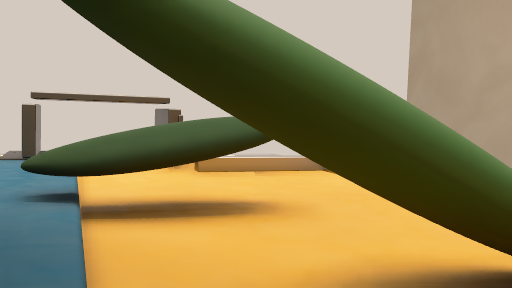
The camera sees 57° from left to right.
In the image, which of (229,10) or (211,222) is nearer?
(229,10)

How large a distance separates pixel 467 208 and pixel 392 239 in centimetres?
13.8

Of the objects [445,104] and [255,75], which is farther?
[445,104]

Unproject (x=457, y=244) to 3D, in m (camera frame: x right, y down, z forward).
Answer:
(0.113, 0.056, 0.266)

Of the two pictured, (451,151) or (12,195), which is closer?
(451,151)

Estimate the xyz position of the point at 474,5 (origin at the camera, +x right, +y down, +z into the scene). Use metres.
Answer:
(1.145, -0.726, 2.493)

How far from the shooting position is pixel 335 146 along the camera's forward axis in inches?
5.14

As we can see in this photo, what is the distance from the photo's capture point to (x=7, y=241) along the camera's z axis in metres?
0.208

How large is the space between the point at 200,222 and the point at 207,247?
0.056 m

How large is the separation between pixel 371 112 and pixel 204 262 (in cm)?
13.1

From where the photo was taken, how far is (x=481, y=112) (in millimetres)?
2445

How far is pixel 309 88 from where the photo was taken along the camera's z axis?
0.373 feet

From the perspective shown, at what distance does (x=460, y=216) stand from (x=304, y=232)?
0.462 feet

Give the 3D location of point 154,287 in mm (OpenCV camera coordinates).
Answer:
(-40, 56, 187)

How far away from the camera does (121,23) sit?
0.390 feet

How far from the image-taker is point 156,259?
0.728 ft

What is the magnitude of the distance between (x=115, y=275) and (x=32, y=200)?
0.132 m

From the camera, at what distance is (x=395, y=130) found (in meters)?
0.120

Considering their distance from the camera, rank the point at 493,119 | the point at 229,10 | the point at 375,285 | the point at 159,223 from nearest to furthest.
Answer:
1. the point at 229,10
2. the point at 375,285
3. the point at 159,223
4. the point at 493,119

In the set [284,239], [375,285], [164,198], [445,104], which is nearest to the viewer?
[375,285]

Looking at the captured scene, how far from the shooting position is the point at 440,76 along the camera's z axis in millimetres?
2719

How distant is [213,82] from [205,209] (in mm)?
225

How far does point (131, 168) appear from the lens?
0.307 m
